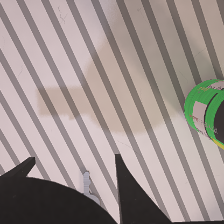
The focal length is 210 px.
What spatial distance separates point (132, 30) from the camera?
19.4cm

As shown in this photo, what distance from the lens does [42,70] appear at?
200 mm

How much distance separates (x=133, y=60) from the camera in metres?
0.199

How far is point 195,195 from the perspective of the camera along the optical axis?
8.98 inches

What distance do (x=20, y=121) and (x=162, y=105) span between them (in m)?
0.144

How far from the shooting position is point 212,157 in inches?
8.64

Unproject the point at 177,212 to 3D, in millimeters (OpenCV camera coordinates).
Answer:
(73, 113, 232)

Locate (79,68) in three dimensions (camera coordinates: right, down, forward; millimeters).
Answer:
(-32, -41, 200)

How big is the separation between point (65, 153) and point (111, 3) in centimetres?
15.1

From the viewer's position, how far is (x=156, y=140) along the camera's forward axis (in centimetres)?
21.5

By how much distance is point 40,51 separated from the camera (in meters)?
0.197

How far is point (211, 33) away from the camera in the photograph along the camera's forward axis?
19.5cm

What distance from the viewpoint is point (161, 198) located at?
0.228m

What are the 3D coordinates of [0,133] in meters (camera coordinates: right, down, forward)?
(-0.115, 0.023, 0.212)
